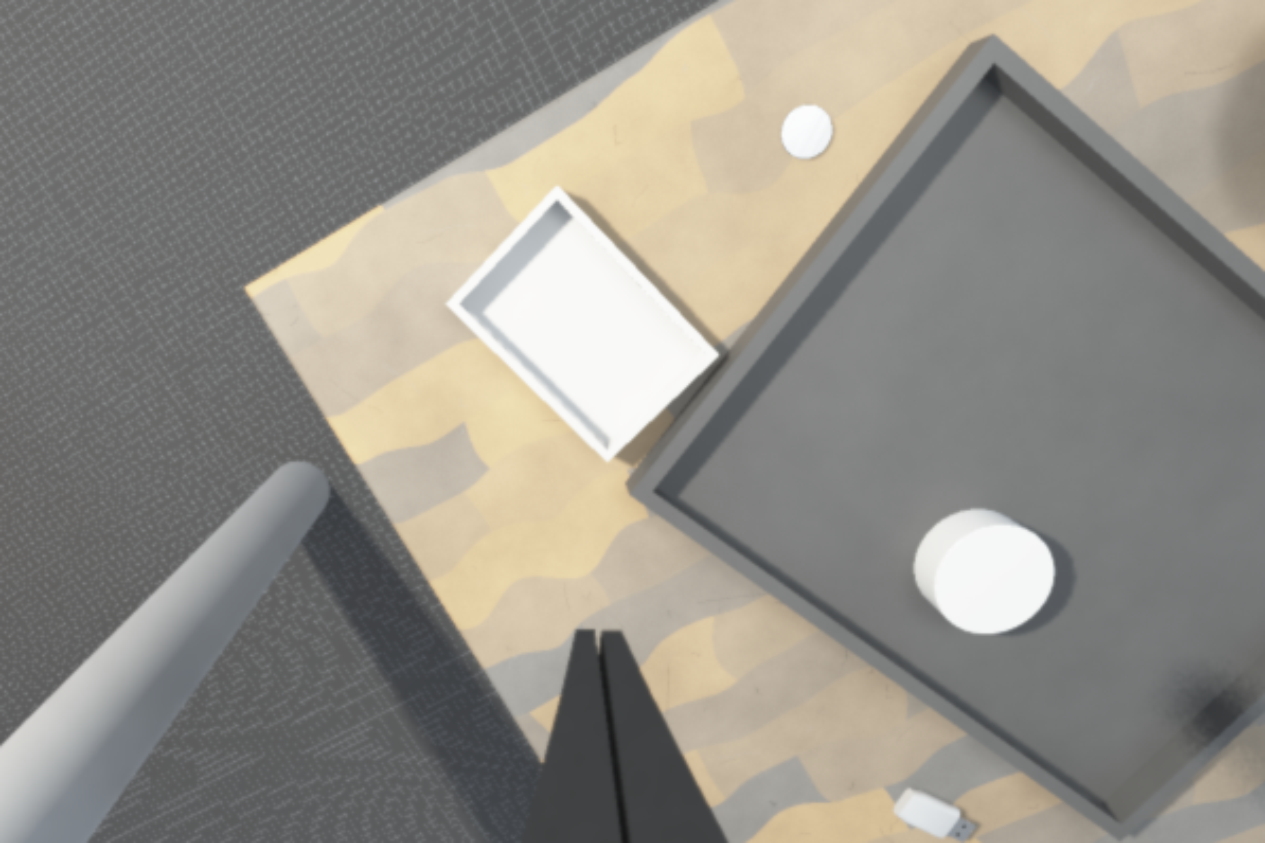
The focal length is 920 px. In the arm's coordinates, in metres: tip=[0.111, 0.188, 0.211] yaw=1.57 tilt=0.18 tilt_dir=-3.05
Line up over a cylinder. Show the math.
Cylinder: pixel (984, 570)
Where the gripper would land: (552, 373)
Gap right in the image: about 0.195 m
Gap up in the image: about -0.077 m
Image right, in the arm's axes = (cos(yaw), sin(yaw)) = (cos(1.57), sin(1.57)) = (0.001, 1.000)
Image up, in the arm's axes = (-sin(yaw), cos(yaw)) = (-1.000, 0.001)
Move = gap right * image right + gap up * image up = 0.195 * (0.001, 1.000) + (-0.077) * (-1.000, 0.001) = (0.077, 0.195) m
Target = tip + move = (0.111, 0.188) + (0.077, 0.195) = (0.188, 0.383) m
Length of the move = sqrt(0.077^2 + 0.195^2) = 0.210 m
Already lined up (within 0.02 m)? 0.210 >= 0.02, so no
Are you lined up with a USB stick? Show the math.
USB stick: pixel (933, 816)
Where the gripper would land: (552, 373)
Gap right in the image: about 0.205 m
Gap up in the image: about -0.218 m
Image right, in the arm's axes = (cos(yaw), sin(yaw)) = (cos(1.57), sin(1.57)) = (0.001, 1.000)
Image up, in the arm's axes = (-sin(yaw), cos(yaw)) = (-1.000, 0.001)
Move = gap right * image right + gap up * image up = 0.205 * (0.001, 1.000) + (-0.218) * (-1.000, 0.001) = (0.218, 0.205) m
Target = tip + move = (0.111, 0.188) + (0.218, 0.205) = (0.329, 0.393) m
Length of the move = sqrt(0.218^2 + 0.205^2) = 0.299 m
Lined up (within 0.02 m)? 0.299 >= 0.02, so no
